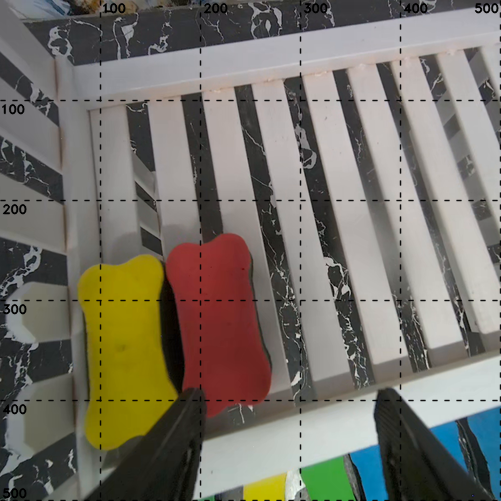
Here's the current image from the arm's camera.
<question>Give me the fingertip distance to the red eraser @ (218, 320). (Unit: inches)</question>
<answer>roughly 1.8 inches</answer>
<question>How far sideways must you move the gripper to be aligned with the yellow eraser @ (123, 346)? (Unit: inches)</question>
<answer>left by 2.8 inches</answer>
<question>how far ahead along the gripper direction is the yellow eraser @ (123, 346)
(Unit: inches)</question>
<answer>roughly 1.0 inches</answer>
